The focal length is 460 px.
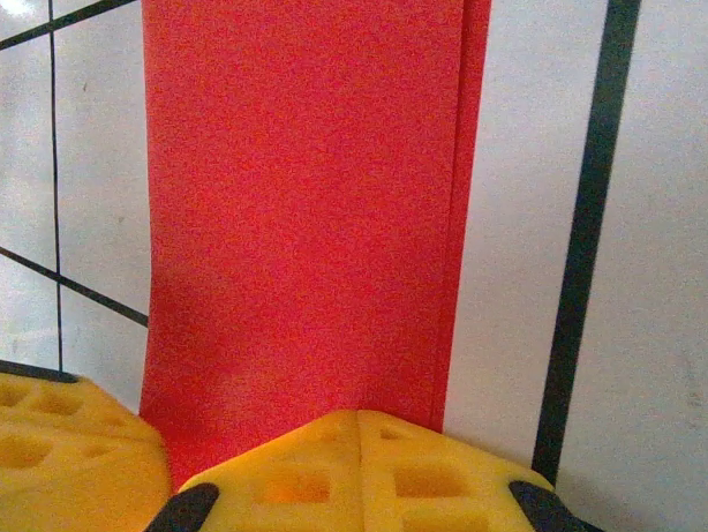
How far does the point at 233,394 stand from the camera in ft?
0.360

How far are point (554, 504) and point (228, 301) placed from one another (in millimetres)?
77

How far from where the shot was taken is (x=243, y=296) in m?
0.103

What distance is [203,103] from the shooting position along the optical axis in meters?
0.104

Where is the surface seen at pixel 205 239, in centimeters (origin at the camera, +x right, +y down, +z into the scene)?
(-3.6, -0.6, 11.0)

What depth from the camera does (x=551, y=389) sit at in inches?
2.42

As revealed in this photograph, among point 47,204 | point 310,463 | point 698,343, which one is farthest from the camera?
point 47,204

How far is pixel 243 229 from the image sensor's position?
0.330ft

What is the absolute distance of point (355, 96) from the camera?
7.9 cm

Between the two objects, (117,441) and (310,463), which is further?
(117,441)

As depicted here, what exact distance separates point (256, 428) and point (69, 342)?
100 mm

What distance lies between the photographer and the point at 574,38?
5.5 cm

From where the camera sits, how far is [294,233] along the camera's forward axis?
0.299 ft

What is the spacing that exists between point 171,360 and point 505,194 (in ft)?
0.331

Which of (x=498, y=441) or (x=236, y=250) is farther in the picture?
(x=236, y=250)

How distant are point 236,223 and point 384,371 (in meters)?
0.047

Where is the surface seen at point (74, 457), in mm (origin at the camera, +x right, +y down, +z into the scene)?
(-58, 40, 93)

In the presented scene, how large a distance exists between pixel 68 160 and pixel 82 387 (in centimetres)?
7.8

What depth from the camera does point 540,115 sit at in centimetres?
5.9

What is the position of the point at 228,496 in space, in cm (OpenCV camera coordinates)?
(-1.7, 3.1, 6.1)

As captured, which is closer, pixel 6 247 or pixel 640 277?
pixel 640 277

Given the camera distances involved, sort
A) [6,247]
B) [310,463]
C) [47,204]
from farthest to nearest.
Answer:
1. [6,247]
2. [47,204]
3. [310,463]

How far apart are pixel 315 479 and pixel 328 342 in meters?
0.027
